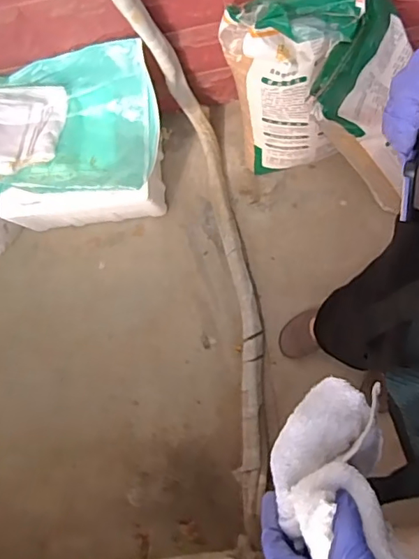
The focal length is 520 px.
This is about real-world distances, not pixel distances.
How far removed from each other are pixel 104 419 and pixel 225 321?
40.6 cm

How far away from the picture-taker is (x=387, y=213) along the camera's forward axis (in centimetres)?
135.1

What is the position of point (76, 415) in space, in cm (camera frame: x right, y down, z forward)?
(-35.3, 34.9, 146.8)

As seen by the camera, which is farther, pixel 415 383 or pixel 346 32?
pixel 346 32

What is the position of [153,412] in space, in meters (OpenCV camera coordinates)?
(-0.143, 0.331, 1.414)

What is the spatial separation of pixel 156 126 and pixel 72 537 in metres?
1.03

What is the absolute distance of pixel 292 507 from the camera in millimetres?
455

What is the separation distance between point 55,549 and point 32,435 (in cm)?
27.3

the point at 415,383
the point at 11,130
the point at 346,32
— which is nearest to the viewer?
the point at 415,383

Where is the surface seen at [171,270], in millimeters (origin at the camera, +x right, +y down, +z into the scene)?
(-104, -35, 1445)

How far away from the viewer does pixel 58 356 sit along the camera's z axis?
1.51m

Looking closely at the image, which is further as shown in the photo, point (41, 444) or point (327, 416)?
point (41, 444)

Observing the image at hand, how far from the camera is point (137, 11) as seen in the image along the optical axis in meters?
0.91

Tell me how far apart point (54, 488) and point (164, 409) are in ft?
1.12

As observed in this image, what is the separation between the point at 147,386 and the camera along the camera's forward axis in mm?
1435

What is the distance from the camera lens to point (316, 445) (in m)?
0.48

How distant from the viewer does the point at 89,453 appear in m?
1.43

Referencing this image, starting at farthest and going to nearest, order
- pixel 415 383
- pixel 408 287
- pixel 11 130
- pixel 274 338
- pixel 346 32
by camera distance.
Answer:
1. pixel 274 338
2. pixel 11 130
3. pixel 346 32
4. pixel 408 287
5. pixel 415 383

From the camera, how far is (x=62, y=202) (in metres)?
1.32

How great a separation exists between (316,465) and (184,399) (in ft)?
3.15

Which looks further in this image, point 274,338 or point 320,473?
point 274,338

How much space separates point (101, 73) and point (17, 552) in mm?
1189

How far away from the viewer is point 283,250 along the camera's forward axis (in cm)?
139.9
